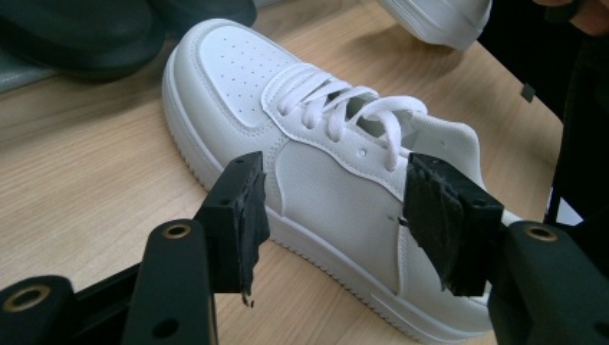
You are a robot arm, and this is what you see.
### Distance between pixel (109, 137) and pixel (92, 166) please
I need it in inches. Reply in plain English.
Close to 0.9 inches.

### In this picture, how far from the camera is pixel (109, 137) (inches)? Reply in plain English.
7.7 inches from the camera.

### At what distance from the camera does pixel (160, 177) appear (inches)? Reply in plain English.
Pixel (160, 177) sits about 7.7 inches away.

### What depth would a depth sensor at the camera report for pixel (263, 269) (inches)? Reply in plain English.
7.7 inches, roughly.

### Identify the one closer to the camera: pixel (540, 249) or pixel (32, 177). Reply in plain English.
I'd say pixel (540, 249).

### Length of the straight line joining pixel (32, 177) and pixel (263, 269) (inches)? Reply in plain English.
The distance is about 5.4 inches.

